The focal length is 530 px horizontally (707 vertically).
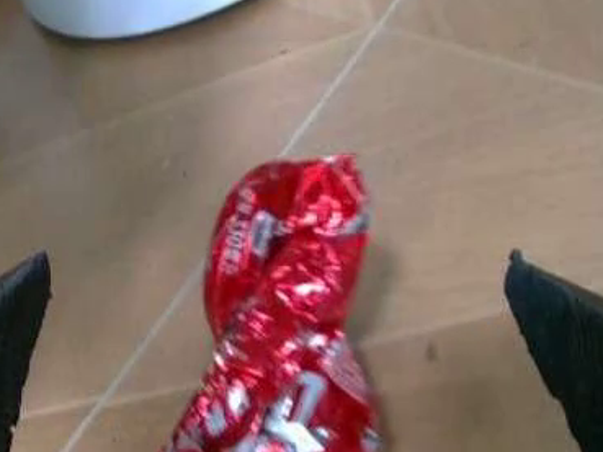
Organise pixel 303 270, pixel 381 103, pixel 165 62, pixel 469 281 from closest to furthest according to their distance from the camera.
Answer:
1. pixel 303 270
2. pixel 469 281
3. pixel 381 103
4. pixel 165 62

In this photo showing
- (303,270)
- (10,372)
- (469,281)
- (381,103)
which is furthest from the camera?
(381,103)

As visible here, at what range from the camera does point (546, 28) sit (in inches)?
10.72

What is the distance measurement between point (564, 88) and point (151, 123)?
0.690ft

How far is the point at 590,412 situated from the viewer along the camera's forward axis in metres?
0.101

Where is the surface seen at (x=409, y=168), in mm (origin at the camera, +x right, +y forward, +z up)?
(47, 246, 19)

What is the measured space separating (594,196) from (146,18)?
0.852 feet

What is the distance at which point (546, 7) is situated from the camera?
11.00 inches

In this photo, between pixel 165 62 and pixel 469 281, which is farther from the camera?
pixel 165 62

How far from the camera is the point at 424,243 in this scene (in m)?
0.225

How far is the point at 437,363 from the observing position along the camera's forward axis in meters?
0.198

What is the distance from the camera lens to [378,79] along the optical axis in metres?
0.281

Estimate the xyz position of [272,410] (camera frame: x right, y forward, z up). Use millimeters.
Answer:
(-10, 163, -43)

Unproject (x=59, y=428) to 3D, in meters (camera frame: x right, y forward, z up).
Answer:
(-0.106, 0.214, -0.067)

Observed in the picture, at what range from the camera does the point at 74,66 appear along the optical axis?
1.182ft

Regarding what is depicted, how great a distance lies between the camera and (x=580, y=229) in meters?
0.214

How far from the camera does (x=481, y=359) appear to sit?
0.641 feet

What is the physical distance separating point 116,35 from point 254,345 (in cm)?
24.5

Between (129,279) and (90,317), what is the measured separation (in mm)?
23

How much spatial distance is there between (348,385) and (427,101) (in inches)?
5.25

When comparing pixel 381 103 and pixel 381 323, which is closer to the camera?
pixel 381 323

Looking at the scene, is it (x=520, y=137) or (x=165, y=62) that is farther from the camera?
(x=165, y=62)

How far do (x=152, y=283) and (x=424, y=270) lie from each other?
4.81 inches
